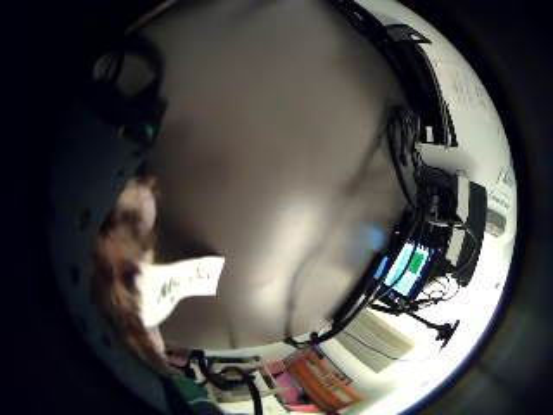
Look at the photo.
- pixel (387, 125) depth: 11.8 centimetres
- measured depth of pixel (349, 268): 13.0 centimetres
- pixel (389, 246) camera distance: 18.8 centimetres
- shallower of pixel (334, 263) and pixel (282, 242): Pixel (282, 242)
